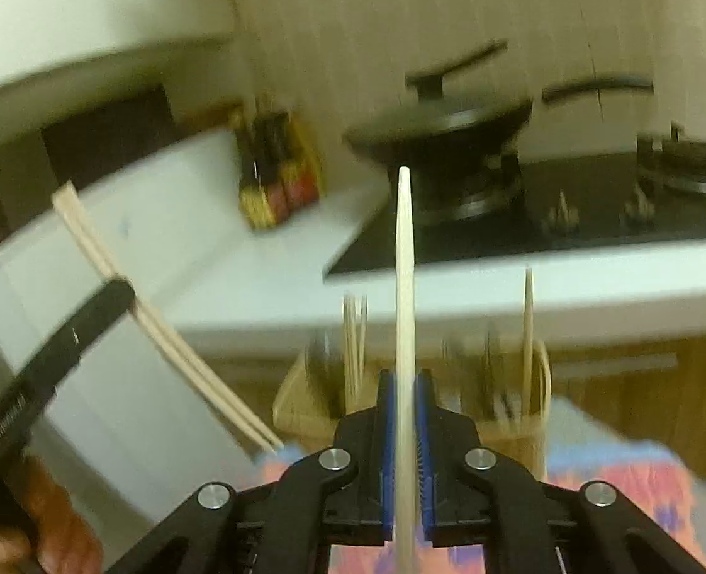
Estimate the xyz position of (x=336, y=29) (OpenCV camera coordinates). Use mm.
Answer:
(-59, -611, 776)

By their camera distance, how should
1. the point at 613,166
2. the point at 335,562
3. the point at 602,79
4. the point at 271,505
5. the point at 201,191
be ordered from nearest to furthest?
the point at 271,505
the point at 335,562
the point at 602,79
the point at 613,166
the point at 201,191

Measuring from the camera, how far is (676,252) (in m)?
0.297

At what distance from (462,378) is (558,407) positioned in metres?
0.177

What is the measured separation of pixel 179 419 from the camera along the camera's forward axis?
656 millimetres

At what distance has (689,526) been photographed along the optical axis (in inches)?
6.72

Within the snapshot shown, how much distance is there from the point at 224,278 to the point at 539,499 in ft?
2.235

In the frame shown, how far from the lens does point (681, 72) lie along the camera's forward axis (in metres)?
0.510

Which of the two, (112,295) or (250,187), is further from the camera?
(250,187)

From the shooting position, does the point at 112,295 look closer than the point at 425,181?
Yes

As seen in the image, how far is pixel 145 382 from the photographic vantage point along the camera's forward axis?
60.5 cm

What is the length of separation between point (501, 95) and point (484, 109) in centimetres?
7.6

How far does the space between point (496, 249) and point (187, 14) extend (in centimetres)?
86.8

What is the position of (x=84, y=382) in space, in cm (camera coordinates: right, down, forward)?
(-44.0, 14.7, 49.9)

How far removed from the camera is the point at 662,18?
18.29 inches

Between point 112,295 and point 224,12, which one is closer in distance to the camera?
point 112,295

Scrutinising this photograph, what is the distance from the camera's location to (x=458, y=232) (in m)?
0.502

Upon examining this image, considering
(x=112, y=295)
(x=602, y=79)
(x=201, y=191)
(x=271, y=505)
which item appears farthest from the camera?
(x=201, y=191)

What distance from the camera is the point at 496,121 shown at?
46.1 centimetres

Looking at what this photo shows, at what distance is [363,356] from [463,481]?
222mm

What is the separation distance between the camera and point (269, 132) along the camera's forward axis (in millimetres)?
832

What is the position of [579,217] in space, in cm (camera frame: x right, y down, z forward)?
(28.1, -9.0, 41.9)

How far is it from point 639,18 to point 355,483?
0.945 m
